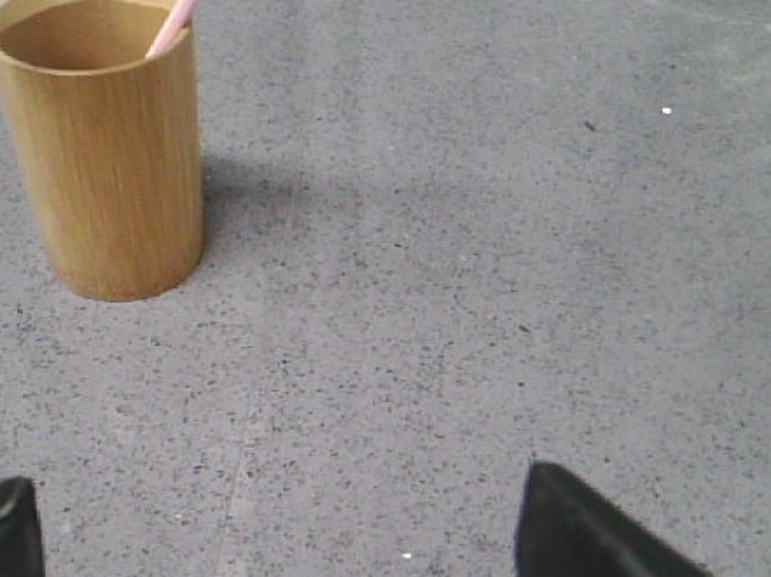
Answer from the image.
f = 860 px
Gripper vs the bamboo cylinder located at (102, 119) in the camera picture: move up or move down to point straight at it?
Up.

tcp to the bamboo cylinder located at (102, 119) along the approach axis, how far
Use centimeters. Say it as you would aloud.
Twenty-four centimetres.

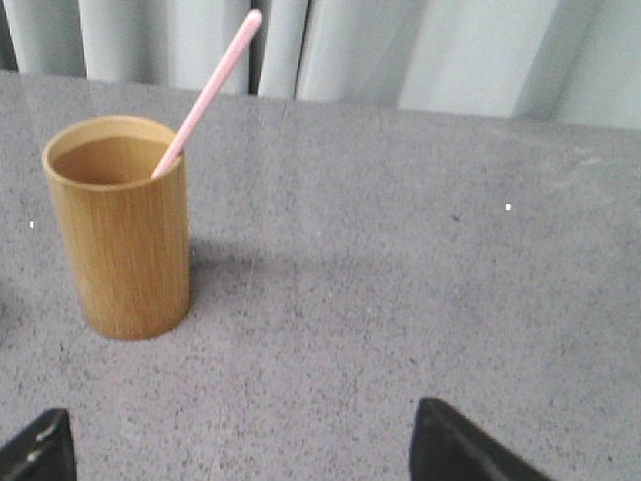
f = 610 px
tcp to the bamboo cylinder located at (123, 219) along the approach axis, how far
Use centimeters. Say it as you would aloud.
Twenty-four centimetres.

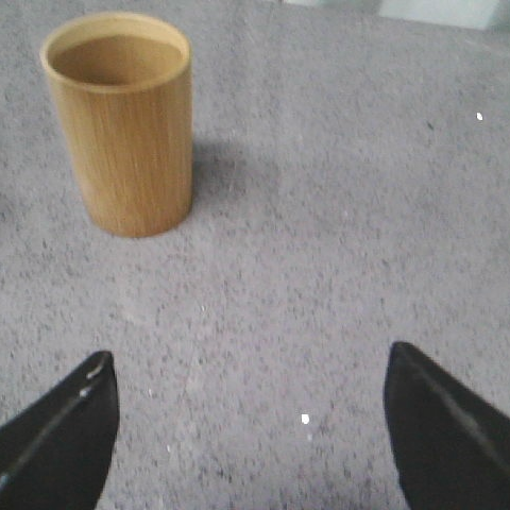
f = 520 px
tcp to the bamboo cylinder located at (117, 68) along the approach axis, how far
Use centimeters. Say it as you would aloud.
Twenty-five centimetres.

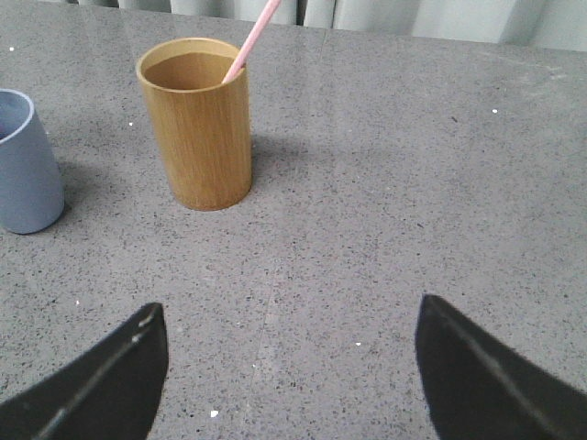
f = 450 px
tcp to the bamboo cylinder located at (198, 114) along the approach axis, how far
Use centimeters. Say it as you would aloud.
Twenty-four centimetres.

